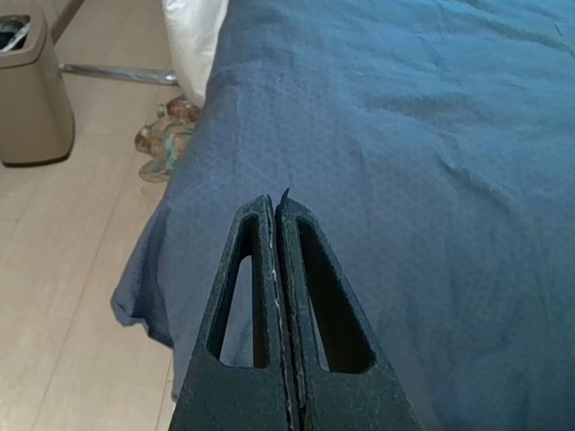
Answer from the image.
Order the spot at column 59, row 257 and the spot at column 507, row 207 by distance to the camera: which is closest? -> The spot at column 507, row 207
Depth reading at the spot at column 437, row 300? -> ~15.2 inches
For this image, determine the depth of the spot at column 57, row 292. -> ~38.6 inches
Which one is more in the foreground, the spot at column 377, row 152 or the spot at column 126, row 188? -> The spot at column 377, row 152
Can you measure the spot at column 59, row 257 to the spot at column 507, row 207? -> ~36.2 inches
depth from camera for the spot at column 173, row 229 -> ~15.3 inches
